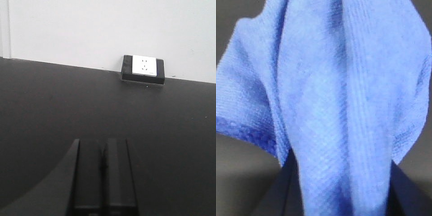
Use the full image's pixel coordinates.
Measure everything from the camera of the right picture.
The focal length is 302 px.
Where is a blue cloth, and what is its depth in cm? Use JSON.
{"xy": [337, 90], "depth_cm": 9.5}
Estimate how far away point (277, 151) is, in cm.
12.5
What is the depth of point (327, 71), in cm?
9.8
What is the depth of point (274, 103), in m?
0.112
